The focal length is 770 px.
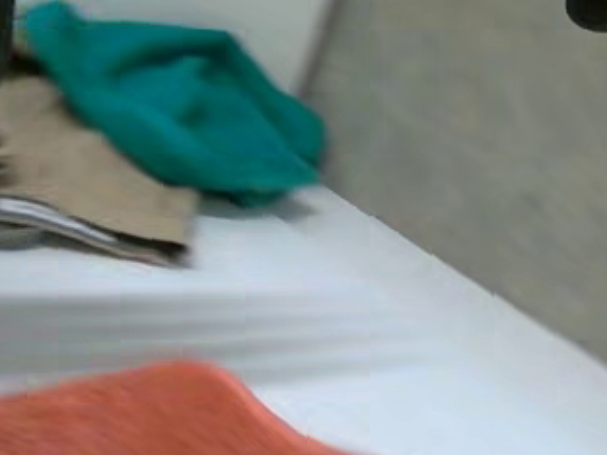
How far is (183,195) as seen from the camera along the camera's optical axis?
613mm

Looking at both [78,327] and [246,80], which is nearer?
[78,327]

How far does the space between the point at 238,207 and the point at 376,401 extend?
0.992 ft

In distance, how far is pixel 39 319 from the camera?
41.3 centimetres

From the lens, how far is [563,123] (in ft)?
2.34

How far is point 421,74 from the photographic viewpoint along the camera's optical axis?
0.84 meters

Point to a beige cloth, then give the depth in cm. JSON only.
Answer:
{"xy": [59, 172], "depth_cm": 53.9}

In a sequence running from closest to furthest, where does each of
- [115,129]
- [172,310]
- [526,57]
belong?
[172,310], [115,129], [526,57]

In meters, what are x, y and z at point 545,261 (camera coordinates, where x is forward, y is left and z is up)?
(0.721, -0.233, -0.033)

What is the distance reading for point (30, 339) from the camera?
394 millimetres

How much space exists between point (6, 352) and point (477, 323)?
0.40 m

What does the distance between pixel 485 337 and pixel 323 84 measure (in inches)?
17.56

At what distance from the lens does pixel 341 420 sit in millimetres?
413

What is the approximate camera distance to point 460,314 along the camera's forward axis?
2.155ft

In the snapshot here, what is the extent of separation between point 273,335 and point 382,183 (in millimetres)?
423

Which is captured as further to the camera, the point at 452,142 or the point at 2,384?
the point at 452,142

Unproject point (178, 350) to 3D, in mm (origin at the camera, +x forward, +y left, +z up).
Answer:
(427, 68, -68)

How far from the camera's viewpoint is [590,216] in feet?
2.26
